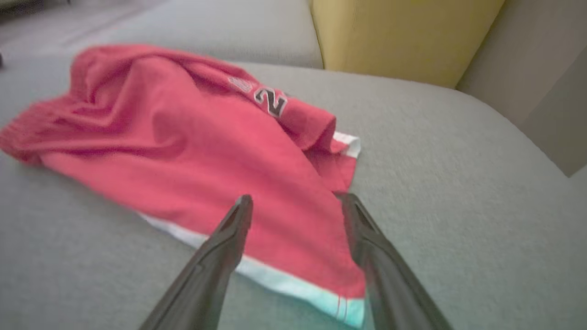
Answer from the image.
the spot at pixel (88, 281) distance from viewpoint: 5.5 inches
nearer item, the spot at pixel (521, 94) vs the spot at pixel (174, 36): the spot at pixel (521, 94)
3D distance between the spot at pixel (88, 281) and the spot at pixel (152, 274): 1.6 inches
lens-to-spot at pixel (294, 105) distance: 7.2 inches
